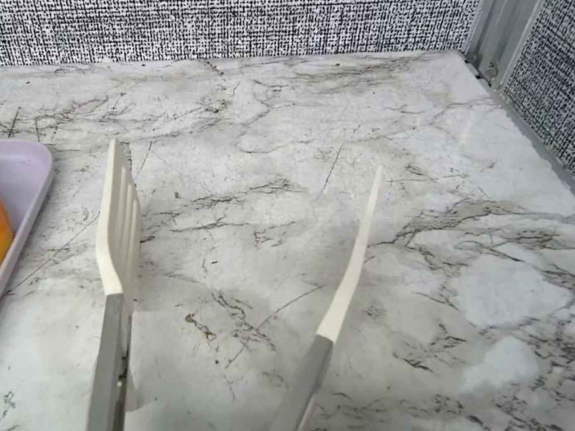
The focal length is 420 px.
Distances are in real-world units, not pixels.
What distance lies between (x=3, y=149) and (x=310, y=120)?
226mm

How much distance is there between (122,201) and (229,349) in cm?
8.6

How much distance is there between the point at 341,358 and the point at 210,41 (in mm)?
339

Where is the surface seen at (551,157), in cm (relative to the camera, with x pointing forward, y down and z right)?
(32.2, -3.6, 17.2)

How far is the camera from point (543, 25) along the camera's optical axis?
0.43 meters

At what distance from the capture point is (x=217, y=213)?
10.13 inches

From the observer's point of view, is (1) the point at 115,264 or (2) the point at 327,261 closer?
(1) the point at 115,264

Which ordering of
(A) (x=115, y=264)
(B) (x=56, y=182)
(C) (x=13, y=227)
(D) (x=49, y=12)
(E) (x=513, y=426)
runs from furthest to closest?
(D) (x=49, y=12)
(B) (x=56, y=182)
(C) (x=13, y=227)
(E) (x=513, y=426)
(A) (x=115, y=264)

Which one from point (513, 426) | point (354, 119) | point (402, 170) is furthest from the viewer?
point (354, 119)

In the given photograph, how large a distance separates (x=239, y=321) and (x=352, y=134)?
0.570 feet

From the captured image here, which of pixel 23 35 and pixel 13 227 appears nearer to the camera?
pixel 13 227

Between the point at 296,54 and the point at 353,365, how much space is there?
0.34 m

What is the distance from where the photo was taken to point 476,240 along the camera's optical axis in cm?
26.2

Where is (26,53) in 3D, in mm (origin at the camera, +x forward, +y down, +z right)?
(403, -158, -272)

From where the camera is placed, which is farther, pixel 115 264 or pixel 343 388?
pixel 343 388

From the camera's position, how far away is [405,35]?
1.508 ft

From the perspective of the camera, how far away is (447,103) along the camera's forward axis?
1.201 ft

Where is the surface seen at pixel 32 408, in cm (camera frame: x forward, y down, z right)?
(16.4, 7.9, -11.1)

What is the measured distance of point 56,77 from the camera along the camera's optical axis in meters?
0.36

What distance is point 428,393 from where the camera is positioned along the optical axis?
0.635ft

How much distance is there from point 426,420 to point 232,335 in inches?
3.50

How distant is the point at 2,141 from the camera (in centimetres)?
26.6

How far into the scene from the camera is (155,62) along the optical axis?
38.9 cm
